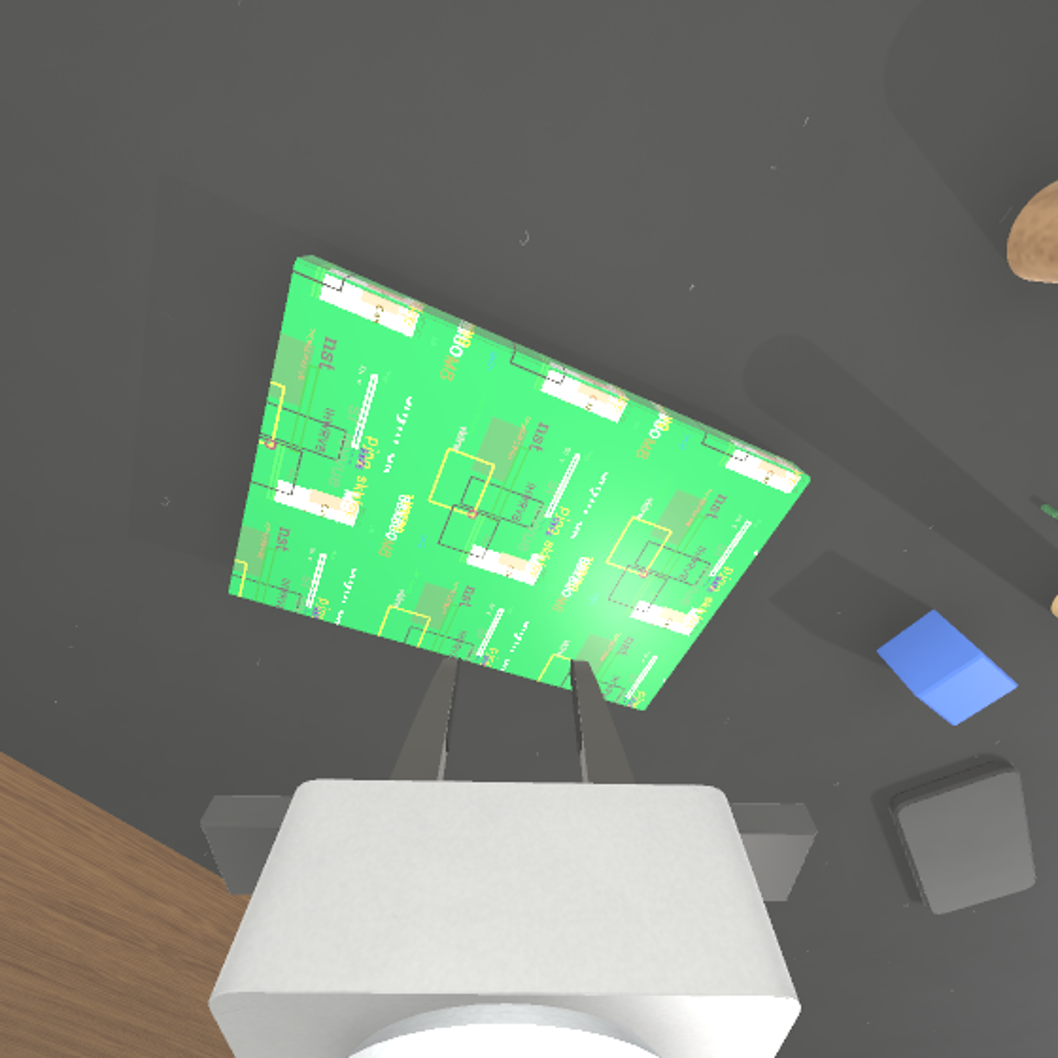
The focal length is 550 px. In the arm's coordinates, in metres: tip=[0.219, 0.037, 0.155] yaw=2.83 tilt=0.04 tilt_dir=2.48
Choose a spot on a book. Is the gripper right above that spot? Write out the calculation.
Book: pixel (490, 495)
Spot straight below the gripper: (511, 524)
Offset right in the picture ≈ -0.008 m
Offset up in the picture ≈ 0.013 m
Picture right, in the arm's axes = (cos(yaw), sin(yaw)) = (cos(2.83), sin(2.83)) = (-0.952, 0.307)
Picture up, in the arm's axes = (-sin(yaw), cos(yaw)) = (-0.307, -0.952)
Move = offset right · picture right + offset up · picture up = -0.008 · (-0.952, 0.307) + 0.013 · (-0.307, -0.952) = (0.004, -0.015) m
Target = tip + move = (0.219, 0.037) + (0.004, -0.015) = (0.223, 0.022) m
Length of the move = √(0.004² + (-0.015)²) = 0.016 m
Lined up (within 0.02 m)? 0.016 < 0.02, so yes
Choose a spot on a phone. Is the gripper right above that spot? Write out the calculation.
Phone: pixel (966, 836)
Spot straight below the gripper: (511, 524)
Offset right in the picture ≈ 0.297 m
Offset up in the picture ≈ -0.230 m
Picture right, in the arm's axes = (cos(yaw), sin(yaw)) = (cos(2.83), sin(2.83)) = (-0.952, 0.307)
Picture up, in the arm's axes = (-sin(yaw), cos(yaw)) = (-0.307, -0.952)
Move = offset right · picture right + offset up · picture up = 0.297 · (-0.952, 0.307) + (-0.230) · (-0.307, -0.952) = (-0.212, 0.310) m
Target = tip + move = (0.219, 0.037) + (-0.212, 0.310) = (0.007, 0.347) m
Length of the move = √((-0.212)² + 0.310²) = 0.376 m
Lined up (within 0.02 m)? 0.376 ≥ 0.02, so no
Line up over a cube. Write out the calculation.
Cube: pixel (945, 669)
Spot straight below the gripper: (511, 524)
Offset right in the picture ≈ 0.198 m
Offset up in the picture ≈ -0.066 m
Picture right, in the arm's axes = (cos(yaw), sin(yaw)) = (cos(2.83), sin(2.83)) = (-0.952, 0.307)
Picture up, in the arm's axes = (-sin(yaw), cos(yaw)) = (-0.307, -0.952)
Move = offset right · picture right + offset up · picture up = 0.198 · (-0.952, 0.307) + (-0.066) · (-0.307, -0.952) = (-0.168, 0.124) m
Target = tip + move = (0.219, 0.037) + (-0.168, 0.124) = (0.051, 0.161) m
Length of the move = √((-0.168)² + 0.124²) = 0.209 m
Lined up to begin with (within 0.02 m)? 0.209 ≥ 0.02, so no
